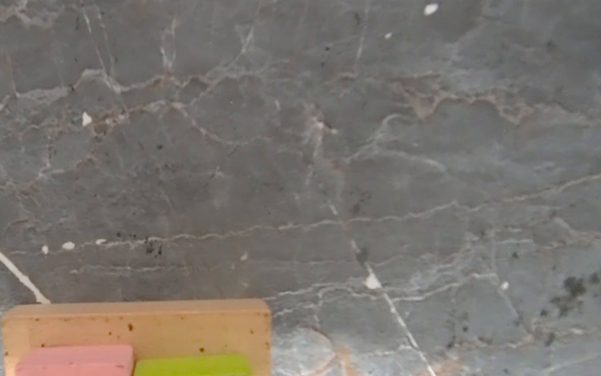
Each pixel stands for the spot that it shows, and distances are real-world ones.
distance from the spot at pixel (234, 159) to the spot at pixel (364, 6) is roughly 5.0 cm
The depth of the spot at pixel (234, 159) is 14.3 cm.
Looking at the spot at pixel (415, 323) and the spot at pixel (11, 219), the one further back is the spot at pixel (415, 323).
